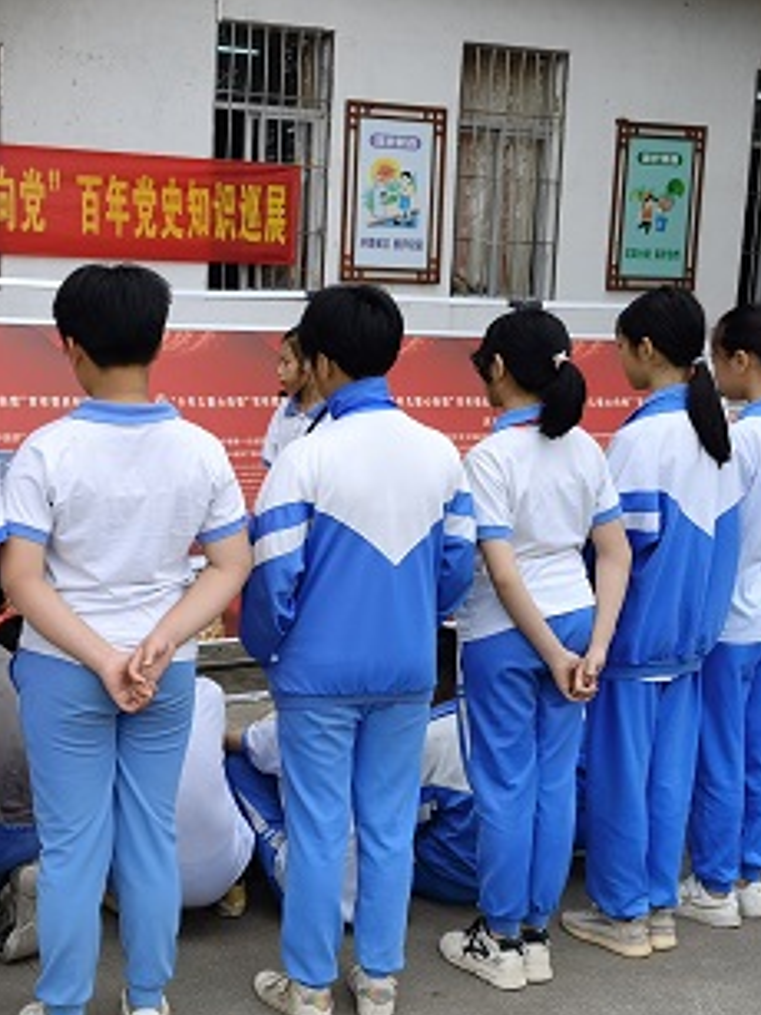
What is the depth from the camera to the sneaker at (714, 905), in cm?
381.0
